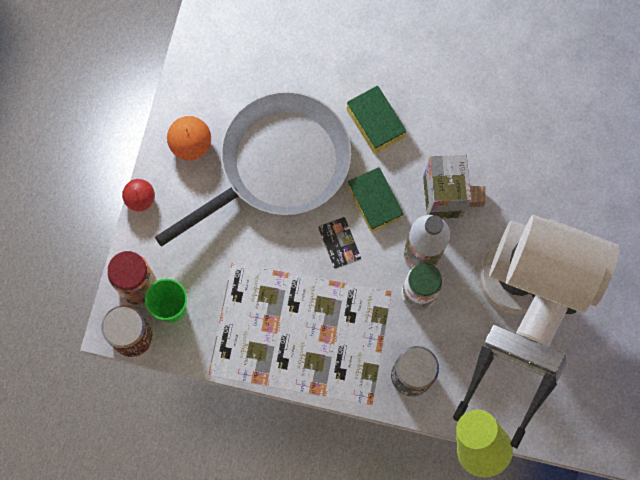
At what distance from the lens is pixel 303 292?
6.580ft

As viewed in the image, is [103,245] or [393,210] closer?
[393,210]

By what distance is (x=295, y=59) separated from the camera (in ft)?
6.958

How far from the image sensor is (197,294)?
6.569ft

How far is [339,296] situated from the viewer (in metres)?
2.004

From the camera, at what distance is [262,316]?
199.3 centimetres

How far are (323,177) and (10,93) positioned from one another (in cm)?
122.8

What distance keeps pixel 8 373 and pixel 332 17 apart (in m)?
1.253

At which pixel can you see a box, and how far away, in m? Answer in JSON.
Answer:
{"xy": [447, 186], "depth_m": 1.939}

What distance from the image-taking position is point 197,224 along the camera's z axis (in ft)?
6.678

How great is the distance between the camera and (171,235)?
6.423ft

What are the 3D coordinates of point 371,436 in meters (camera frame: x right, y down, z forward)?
(0.126, 0.483, 2.710)

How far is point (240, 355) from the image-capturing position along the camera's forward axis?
1.975 m

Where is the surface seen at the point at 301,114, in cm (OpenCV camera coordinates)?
(-3.5, -23.7, 208.7)

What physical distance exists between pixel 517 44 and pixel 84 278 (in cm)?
127.7

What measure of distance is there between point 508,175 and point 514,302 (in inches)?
9.92

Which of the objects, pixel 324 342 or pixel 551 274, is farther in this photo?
pixel 324 342

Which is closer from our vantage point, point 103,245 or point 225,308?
point 225,308

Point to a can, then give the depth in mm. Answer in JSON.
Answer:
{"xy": [415, 371], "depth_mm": 1862}
